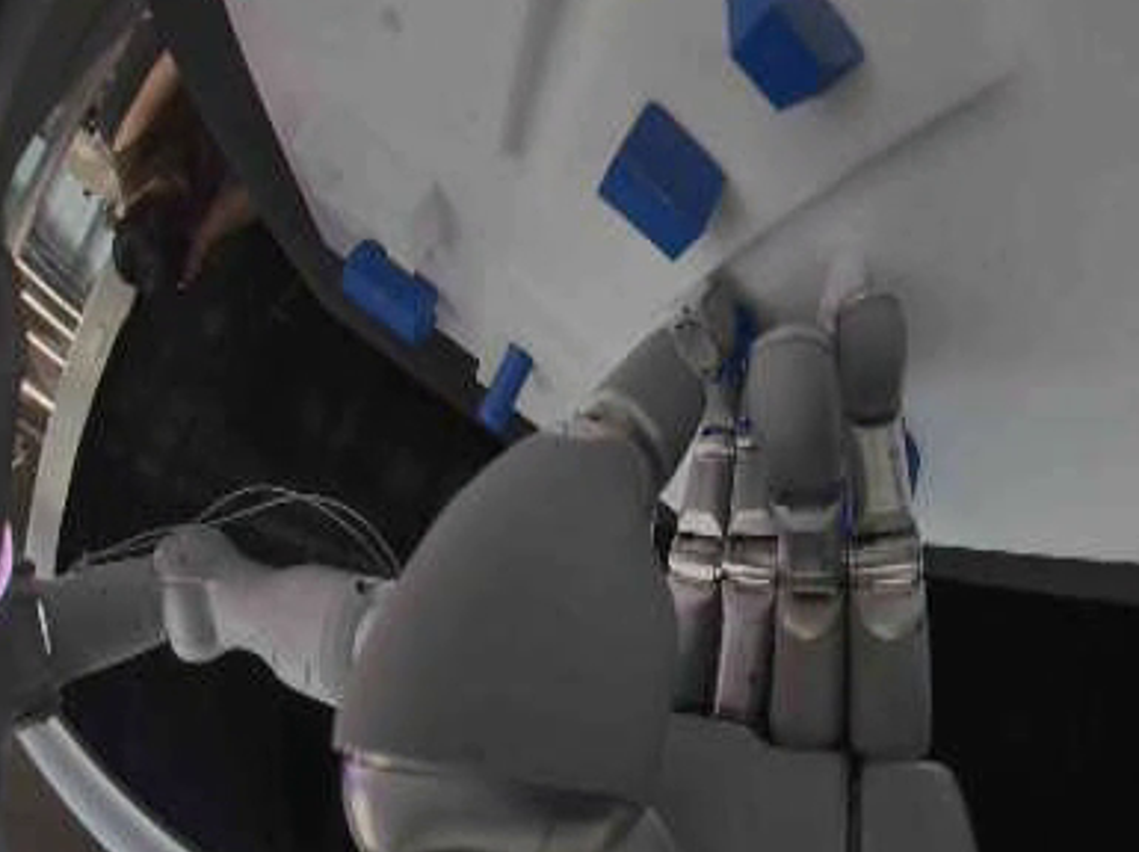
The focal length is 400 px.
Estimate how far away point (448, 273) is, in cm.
19.9
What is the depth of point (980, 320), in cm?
7.1
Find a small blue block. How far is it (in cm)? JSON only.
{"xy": [658, 178], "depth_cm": 6.7}
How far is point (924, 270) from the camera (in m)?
0.07
